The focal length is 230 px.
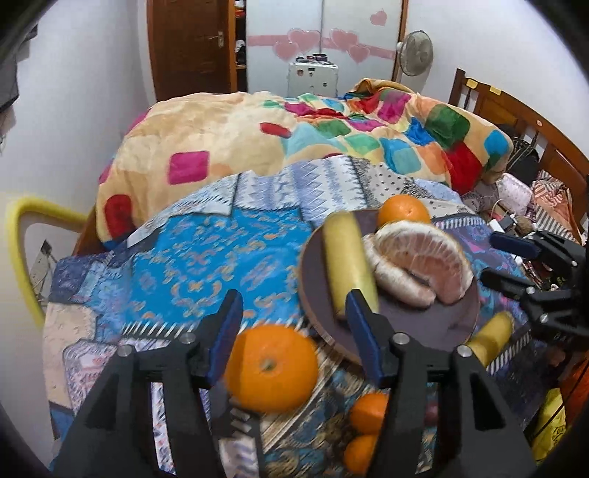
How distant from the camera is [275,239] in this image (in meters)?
0.249

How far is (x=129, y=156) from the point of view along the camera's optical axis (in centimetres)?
42.7

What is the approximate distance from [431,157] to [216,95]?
78.2cm

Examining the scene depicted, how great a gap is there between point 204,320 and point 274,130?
1.714 ft

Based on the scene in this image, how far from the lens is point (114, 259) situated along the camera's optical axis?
375 millimetres

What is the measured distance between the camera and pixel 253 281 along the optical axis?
216 mm

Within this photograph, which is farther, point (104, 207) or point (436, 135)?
point (436, 135)

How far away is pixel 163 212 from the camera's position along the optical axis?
0.366 metres

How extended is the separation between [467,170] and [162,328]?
0.752 metres

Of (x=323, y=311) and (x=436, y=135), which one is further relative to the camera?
(x=436, y=135)

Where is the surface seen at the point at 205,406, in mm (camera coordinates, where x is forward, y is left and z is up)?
(132, 71, -134)

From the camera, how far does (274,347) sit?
12.8 centimetres

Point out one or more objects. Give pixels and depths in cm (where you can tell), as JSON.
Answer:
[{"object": "big orange", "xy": [271, 368], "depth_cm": 11.8}, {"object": "colourful blanket", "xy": [258, 140], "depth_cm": 46.5}, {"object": "wooden headboard", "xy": [515, 110]}, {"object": "dark round plate", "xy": [457, 313], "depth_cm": 17.4}]

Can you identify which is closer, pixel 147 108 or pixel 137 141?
pixel 137 141

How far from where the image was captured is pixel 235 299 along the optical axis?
10.8 centimetres

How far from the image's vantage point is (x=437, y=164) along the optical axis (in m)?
0.502

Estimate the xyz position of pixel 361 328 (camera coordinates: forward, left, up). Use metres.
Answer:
(0.088, -0.028, -0.039)

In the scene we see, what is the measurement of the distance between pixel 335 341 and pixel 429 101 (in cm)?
83.0
